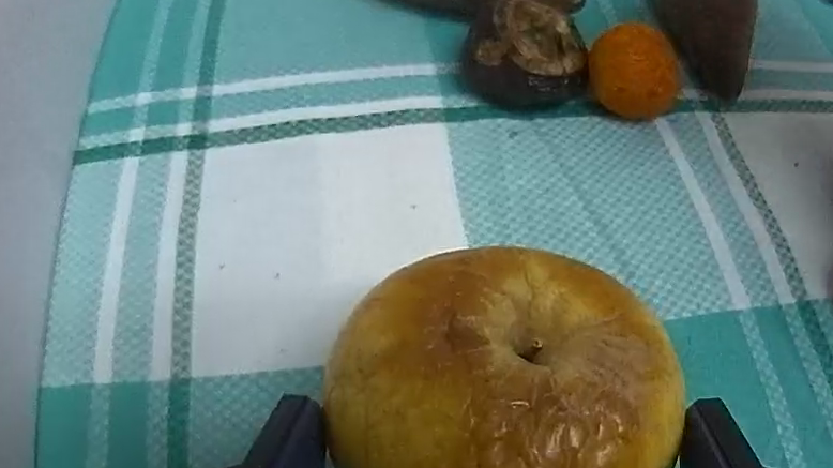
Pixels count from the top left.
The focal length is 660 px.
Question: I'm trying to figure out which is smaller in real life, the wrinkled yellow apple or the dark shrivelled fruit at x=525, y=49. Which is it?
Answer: the dark shrivelled fruit

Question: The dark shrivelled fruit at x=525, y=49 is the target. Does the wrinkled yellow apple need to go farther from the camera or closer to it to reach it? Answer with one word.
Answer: farther

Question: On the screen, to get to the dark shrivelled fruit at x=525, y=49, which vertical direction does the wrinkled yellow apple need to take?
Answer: up

